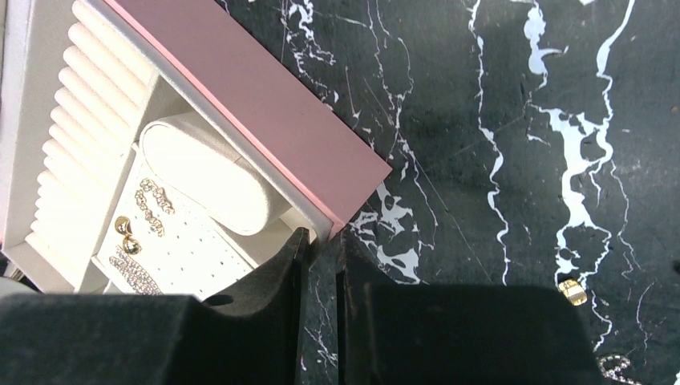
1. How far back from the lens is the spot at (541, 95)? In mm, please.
164 mm
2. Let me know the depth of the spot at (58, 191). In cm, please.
22.6 cm
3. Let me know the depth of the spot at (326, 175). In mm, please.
152 mm
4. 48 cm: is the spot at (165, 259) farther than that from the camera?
no
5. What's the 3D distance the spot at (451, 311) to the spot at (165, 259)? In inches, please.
7.9 in
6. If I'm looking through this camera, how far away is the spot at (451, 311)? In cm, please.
3.3 cm
